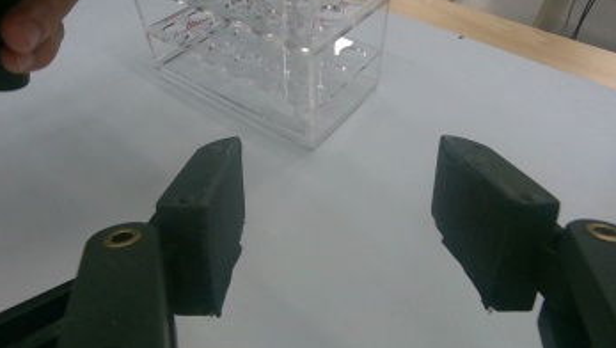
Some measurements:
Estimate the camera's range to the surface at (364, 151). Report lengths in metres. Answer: Maybe 0.245 metres.
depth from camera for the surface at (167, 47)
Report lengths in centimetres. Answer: The camera is 29.6 centimetres from the surface at (167, 47).
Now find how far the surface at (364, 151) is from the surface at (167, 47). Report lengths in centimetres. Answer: Roughly 17.4 centimetres in a straight line.
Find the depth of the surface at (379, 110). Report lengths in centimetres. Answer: That's 27.1 centimetres.
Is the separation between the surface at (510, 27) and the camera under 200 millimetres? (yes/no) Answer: no
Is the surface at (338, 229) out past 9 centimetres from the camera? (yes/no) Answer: yes
